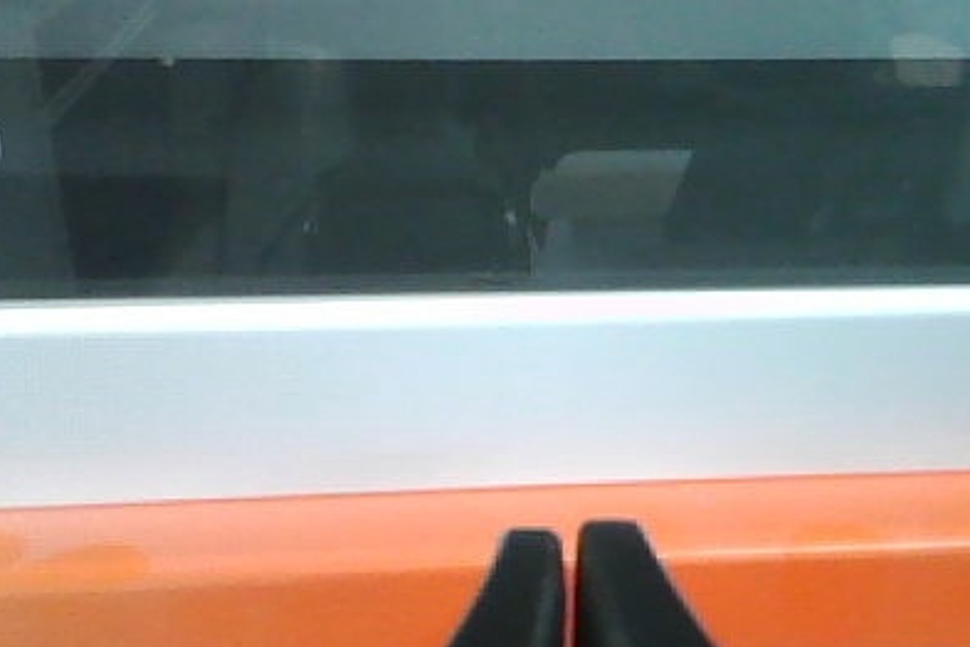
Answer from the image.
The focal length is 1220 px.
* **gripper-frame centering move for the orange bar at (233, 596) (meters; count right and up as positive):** [-0.055, -0.048]
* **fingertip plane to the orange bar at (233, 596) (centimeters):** 7.0
